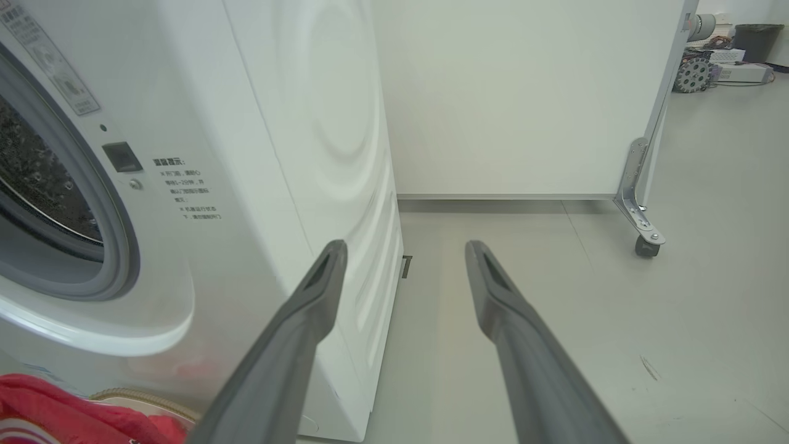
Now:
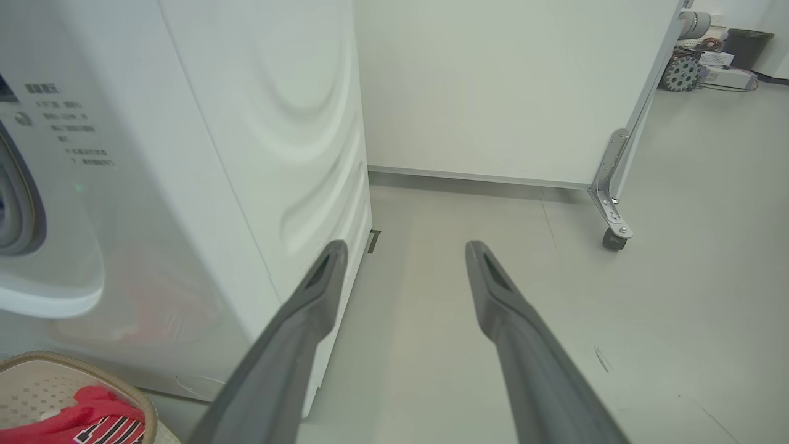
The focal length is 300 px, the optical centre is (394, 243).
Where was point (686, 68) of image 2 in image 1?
[697, 68]
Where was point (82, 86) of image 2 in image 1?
[202, 158]
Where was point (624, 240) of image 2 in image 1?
[657, 247]
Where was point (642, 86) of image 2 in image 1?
[655, 95]
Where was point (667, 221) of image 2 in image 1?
[699, 223]
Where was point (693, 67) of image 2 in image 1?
[704, 67]
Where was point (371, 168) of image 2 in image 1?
[400, 196]
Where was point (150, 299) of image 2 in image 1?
[231, 331]
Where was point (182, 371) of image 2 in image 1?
hidden
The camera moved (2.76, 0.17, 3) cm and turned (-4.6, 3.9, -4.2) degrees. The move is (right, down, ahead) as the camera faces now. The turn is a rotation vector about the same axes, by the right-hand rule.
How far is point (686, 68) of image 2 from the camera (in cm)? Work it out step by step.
Same point in image 1: (697, 68)
Lens distortion: too large to triangulate
Estimated depth ≈ 196.9 cm
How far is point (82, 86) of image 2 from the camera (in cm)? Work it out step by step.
Same point in image 1: (202, 158)
Lens distortion: too large to triangulate
Estimated depth ≈ 13.5 cm
